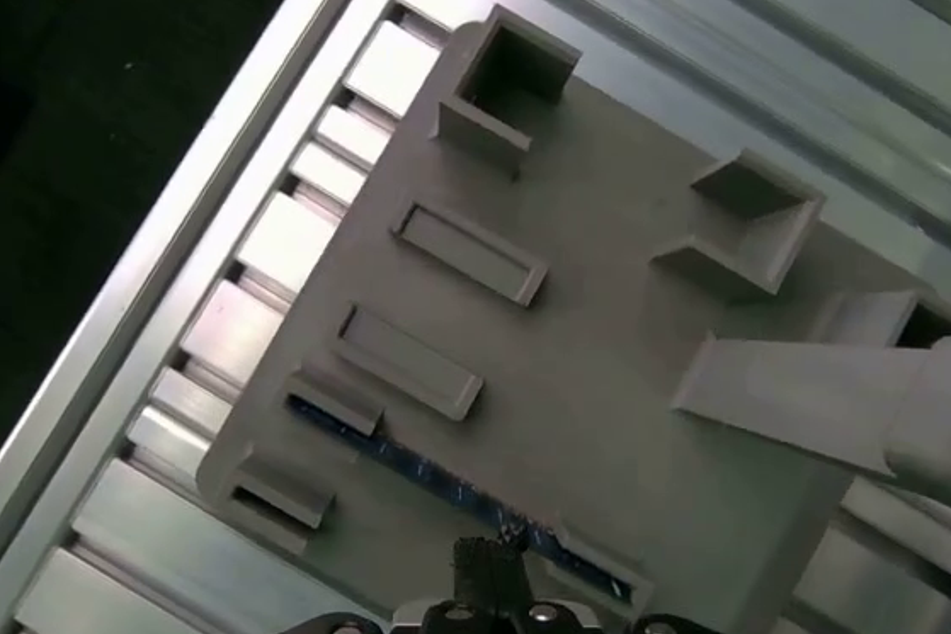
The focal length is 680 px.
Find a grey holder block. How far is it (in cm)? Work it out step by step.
Pixel: (756, 189)
Edge pixels: (708, 289), (770, 168)
Span in pixels = √((770 - 708)² + (289 - 168)²) = 136 px
Real span ≈ 4.6 cm
Distance = focal length × real span / span in pixels = 680 × 4.6 / 136 = 23.0 cm
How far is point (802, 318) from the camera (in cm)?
25.6
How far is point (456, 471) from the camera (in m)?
0.250
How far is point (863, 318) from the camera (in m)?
0.234
